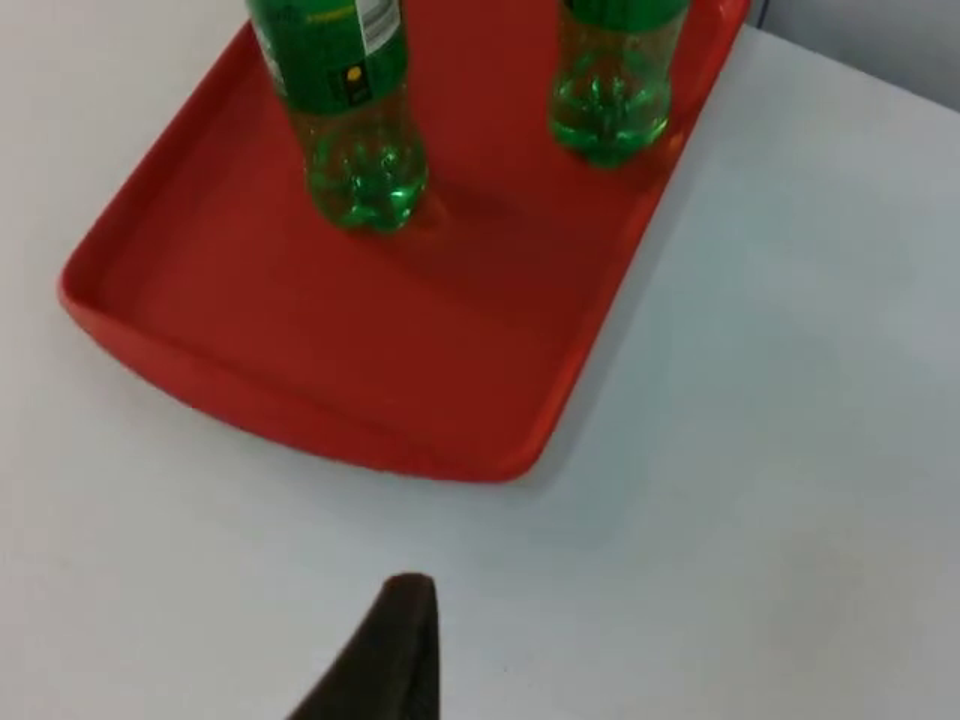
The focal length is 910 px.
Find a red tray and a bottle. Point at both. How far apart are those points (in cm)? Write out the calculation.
Red tray: at (422, 351), depth ≈ 44.0 cm
Bottle: at (618, 44), depth ≈ 41.0 cm
Gap in the image plane ≈ 16.3 cm
Depth gap = 44.0 - 41.0 = 3.0 cm
Total distance = √(gap in the image plane² + depth gap²) = √(16.3² + 3.0²) = 16.6 cm
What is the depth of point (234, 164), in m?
0.493
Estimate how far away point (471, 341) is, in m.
0.441
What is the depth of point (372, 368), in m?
0.437
